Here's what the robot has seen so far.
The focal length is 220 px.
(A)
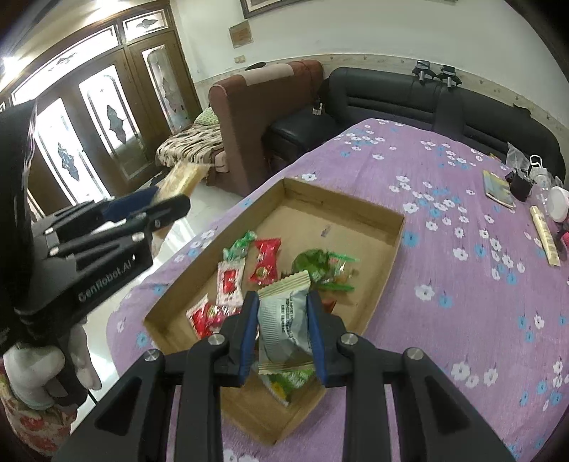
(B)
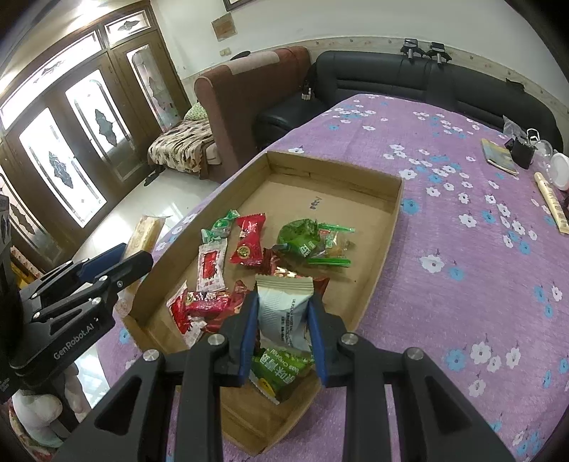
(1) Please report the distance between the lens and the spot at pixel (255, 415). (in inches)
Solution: The spot at pixel (255, 415) is at a depth of 5.4 in.
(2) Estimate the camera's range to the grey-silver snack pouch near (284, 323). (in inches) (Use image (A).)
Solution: The grey-silver snack pouch near (284, 323) is at a depth of 4.1 in.
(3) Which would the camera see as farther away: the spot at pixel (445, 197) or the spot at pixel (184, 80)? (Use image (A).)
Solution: Out of the spot at pixel (445, 197) and the spot at pixel (184, 80), the one further from the camera is the spot at pixel (184, 80).
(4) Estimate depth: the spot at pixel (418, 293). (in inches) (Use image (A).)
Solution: The camera sees the spot at pixel (418, 293) at a depth of 8.6 in.
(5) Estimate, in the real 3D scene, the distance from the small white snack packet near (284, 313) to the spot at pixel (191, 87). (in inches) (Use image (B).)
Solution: The Euclidean distance from the small white snack packet near (284, 313) to the spot at pixel (191, 87) measures 132.1 in.
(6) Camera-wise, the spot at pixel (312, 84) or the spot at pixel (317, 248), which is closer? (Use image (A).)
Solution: Weighing the spot at pixel (312, 84) against the spot at pixel (317, 248) for camera distance, the nearer is the spot at pixel (317, 248).
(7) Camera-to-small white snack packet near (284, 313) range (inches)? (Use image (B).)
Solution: The small white snack packet near (284, 313) appears at a camera distance of 4.2 in.
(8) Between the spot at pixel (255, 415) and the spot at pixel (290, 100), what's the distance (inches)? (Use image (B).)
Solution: The direct distance between the spot at pixel (255, 415) and the spot at pixel (290, 100) works out to 61.8 in.
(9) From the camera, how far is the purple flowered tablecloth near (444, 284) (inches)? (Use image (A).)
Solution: The camera's distance to the purple flowered tablecloth near (444, 284) comes out to 8.5 in.
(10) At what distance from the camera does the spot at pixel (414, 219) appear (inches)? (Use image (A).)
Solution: Along the camera's viewing axis, the spot at pixel (414, 219) is 11.5 in out.
